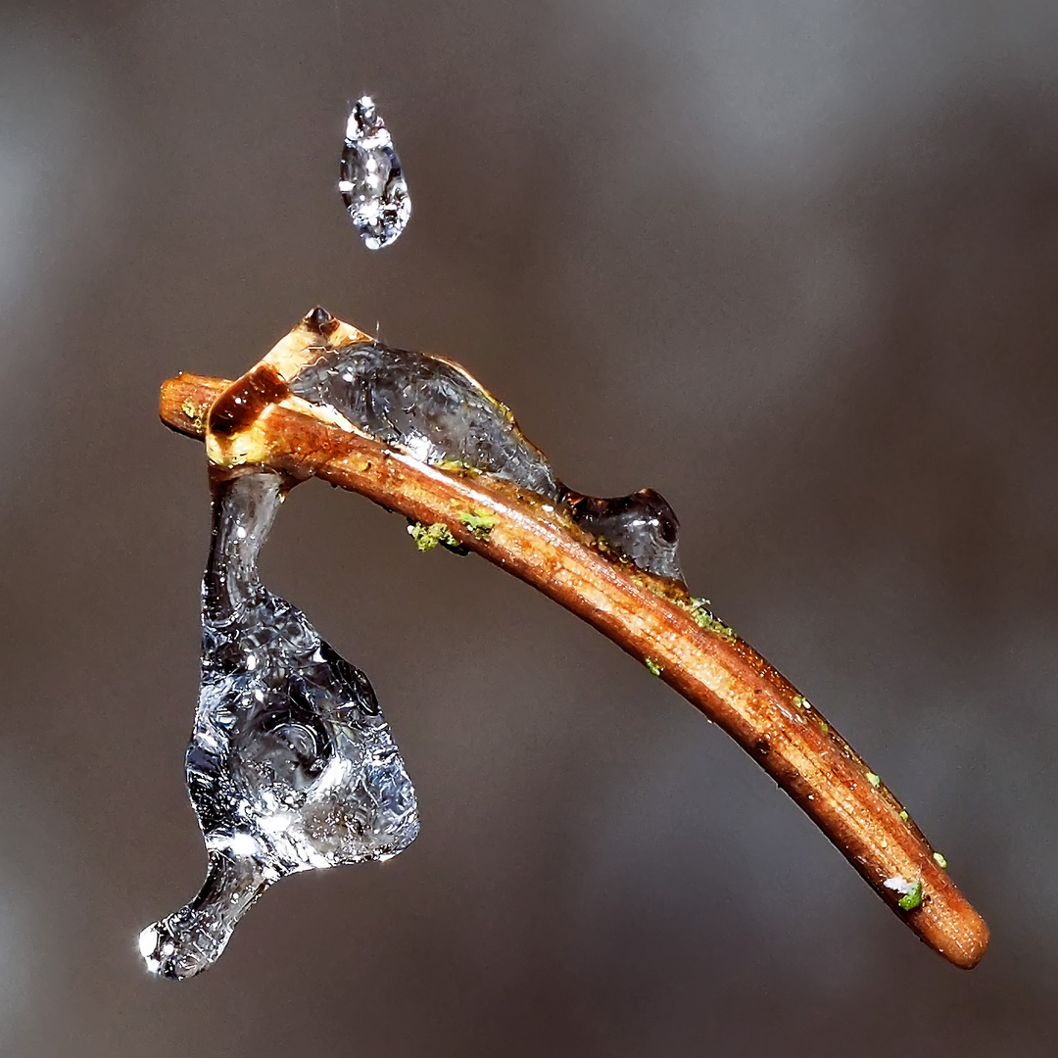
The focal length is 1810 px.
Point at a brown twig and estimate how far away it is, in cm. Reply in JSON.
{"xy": [649, 642], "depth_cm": 8.3}
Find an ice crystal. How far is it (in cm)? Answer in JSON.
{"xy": [275, 743], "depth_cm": 9.2}
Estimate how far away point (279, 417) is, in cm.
8.2
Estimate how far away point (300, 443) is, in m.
0.082
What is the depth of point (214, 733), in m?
0.092
